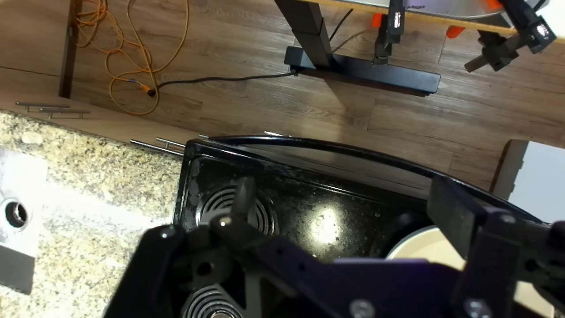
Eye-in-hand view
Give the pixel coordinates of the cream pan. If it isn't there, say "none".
(430, 249)
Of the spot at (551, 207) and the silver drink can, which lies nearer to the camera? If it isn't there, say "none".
none
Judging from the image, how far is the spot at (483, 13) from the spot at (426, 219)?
0.408 m
